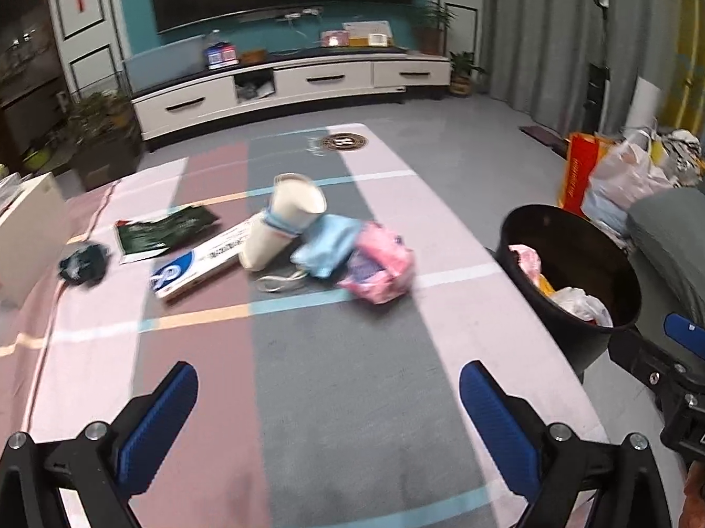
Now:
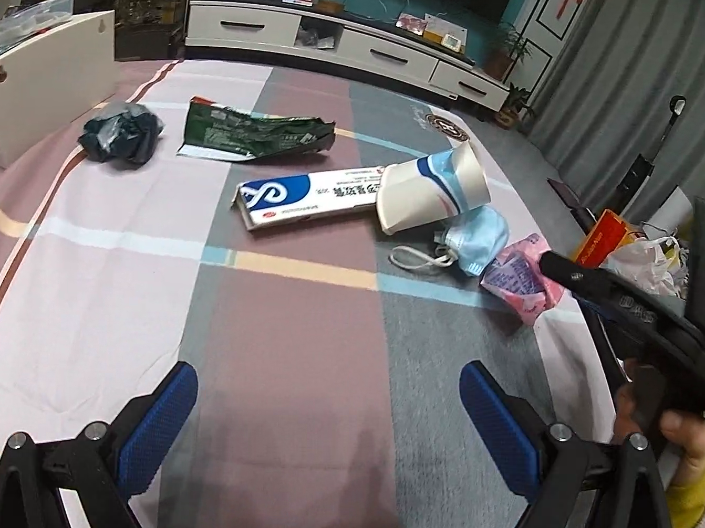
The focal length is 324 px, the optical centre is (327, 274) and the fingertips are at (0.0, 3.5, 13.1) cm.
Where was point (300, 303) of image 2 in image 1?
[196, 339]
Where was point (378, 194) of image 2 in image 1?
[244, 243]
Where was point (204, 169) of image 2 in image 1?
[137, 269]
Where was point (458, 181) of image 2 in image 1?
[276, 215]
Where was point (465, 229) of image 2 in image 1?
[310, 243]
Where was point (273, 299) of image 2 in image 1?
[180, 342]
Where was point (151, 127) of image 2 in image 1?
[96, 254]
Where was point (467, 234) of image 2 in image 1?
[309, 247]
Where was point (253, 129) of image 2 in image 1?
[159, 229]
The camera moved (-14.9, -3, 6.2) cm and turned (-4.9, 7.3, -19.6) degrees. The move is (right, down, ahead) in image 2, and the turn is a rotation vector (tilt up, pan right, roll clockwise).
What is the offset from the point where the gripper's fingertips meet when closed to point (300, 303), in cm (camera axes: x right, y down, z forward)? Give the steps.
In image 1: (196, 339)
Lens distortion: too large to triangulate
Estimated depth ≈ 20.1 cm
Right of the camera = (x − centre x) × depth / focal length = (300 − 327) × 20.1 / 324 = -1.7 cm
Down from the camera = (y − centre y) × depth / focal length = (303 − 274) × 20.1 / 324 = 1.8 cm
Offset = (right, down, depth) − fingertips = (-1.7, 1.8, 20.1) − (0.0, 3.5, 13.1) = (-1.7, -1.7, 7.0) cm
Between the fingers? no
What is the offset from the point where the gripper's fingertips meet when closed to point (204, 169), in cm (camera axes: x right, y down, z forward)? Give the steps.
In image 1: (137, 269)
Lens distortion: too large to triangulate
Estimated depth ≈ 25.0 cm
Right of the camera ≈ -10.4 cm
Down from the camera ≈ -8.8 cm
Offset = (right, down, depth) − fingertips = (-10.4, -8.8, 25.0) − (0.0, 3.5, 13.1) = (-10.4, -12.3, 11.9) cm
Between the fingers? no
